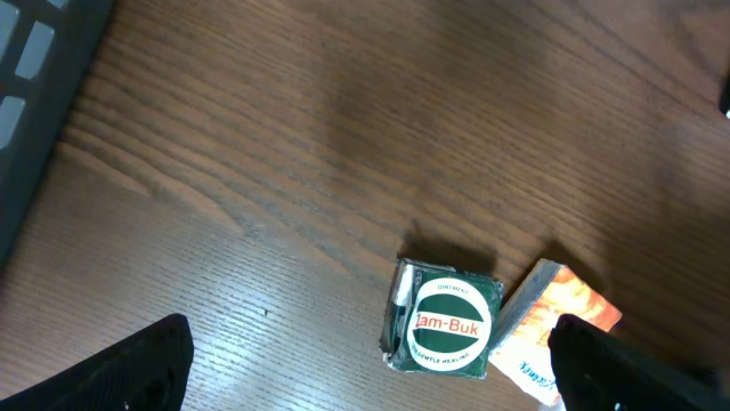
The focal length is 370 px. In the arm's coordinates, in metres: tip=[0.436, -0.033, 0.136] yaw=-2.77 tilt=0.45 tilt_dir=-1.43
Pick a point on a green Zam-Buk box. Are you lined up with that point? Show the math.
Green Zam-Buk box: at (445, 300)
Where the gripper would land: (341, 254)
Error right in the picture ≈ 0.059 m
Error up in the picture ≈ -0.023 m
Picture right, in the arm's axes = (cos(yaw), sin(yaw)) = (cos(-2.77), sin(-2.77)) = (-0.932, -0.363)
Picture up, in the arm's axes = (-sin(yaw), cos(yaw)) = (0.363, -0.932)
Move = error right × picture right + error up × picture up = 0.059 × (-0.932, -0.363) + (-0.023) × (0.363, -0.932) = (-0.063, 0.000) m
Target = tip + move = (0.436, -0.033) + (-0.063, 0.000) = (0.373, -0.033) m
Distance to move = √((-0.063)² + 0.000²) = 0.063 m
Lined up (within 0.02 m)? 0.063 ≥ 0.02, so no
